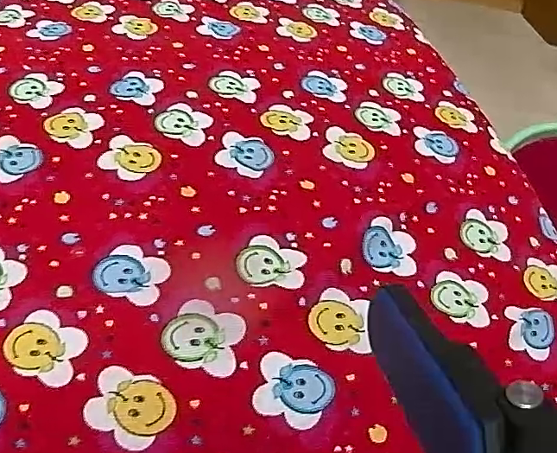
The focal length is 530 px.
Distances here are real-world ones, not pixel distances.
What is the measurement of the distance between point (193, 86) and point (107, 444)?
259 millimetres

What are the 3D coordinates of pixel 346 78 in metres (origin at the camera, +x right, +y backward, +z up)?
(0.058, -0.421, 0.118)

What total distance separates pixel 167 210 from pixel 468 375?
0.229m

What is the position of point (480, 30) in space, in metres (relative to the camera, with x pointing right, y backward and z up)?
(0.816, -1.871, 0.717)

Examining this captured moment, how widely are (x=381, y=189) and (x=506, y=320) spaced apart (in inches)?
4.59

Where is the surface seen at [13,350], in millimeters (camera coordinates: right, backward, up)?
(-119, -219, -61)

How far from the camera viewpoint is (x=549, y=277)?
0.318 meters

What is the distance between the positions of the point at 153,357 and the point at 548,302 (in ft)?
0.770

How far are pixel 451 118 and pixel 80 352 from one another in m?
0.324

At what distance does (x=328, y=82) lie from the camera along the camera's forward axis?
409mm

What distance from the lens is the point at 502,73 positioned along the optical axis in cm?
167.1

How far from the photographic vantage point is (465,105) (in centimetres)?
42.9

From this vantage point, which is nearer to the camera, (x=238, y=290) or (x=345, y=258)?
(x=238, y=290)

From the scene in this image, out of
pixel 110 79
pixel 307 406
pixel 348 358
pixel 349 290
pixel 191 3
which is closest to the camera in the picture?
pixel 307 406

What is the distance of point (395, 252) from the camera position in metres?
0.310

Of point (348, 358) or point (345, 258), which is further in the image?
point (345, 258)

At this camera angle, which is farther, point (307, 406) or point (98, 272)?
point (98, 272)

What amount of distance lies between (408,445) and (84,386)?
15.0 centimetres

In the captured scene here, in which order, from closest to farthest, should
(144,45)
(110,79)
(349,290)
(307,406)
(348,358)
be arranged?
(307,406), (348,358), (349,290), (110,79), (144,45)

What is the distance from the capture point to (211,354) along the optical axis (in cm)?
24.1

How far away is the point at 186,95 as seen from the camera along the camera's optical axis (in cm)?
36.5

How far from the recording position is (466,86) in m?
1.565

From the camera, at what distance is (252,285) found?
10.68 inches
